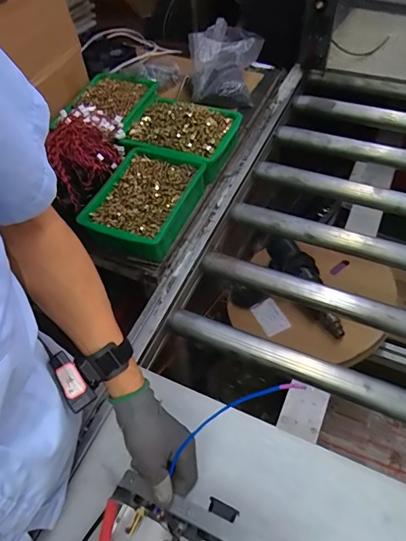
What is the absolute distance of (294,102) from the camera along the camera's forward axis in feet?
3.58

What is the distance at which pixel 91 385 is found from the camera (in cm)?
47.9

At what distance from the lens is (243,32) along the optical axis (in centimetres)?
100.5

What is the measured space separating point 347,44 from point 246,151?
0.47 meters

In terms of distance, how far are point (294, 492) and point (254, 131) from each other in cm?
77.9

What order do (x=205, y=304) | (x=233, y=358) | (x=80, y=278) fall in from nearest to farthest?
(x=80, y=278) → (x=205, y=304) → (x=233, y=358)

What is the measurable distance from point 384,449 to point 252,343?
1.708 ft

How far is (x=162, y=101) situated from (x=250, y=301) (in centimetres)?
52.4

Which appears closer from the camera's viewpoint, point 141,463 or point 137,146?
point 141,463

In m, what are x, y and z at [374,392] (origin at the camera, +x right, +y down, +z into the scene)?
(0.271, 0.193, 0.648)

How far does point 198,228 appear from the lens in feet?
2.81

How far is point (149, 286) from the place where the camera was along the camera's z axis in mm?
792

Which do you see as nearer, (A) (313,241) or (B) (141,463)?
(B) (141,463)

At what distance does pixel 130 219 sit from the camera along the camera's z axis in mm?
792

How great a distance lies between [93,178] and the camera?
2.807ft

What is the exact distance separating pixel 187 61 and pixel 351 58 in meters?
0.44

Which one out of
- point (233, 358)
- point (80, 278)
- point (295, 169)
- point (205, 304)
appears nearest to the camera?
point (80, 278)

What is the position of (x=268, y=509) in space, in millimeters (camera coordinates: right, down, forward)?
(87, 317, 544)

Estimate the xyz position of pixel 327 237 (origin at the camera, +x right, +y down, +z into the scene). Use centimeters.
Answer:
(25.3, -6.8, 83.6)

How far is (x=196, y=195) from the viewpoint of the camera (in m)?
0.87

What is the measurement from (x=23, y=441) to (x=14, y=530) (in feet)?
0.34

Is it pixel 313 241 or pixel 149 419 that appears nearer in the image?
pixel 149 419

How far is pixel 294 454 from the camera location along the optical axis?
590 mm
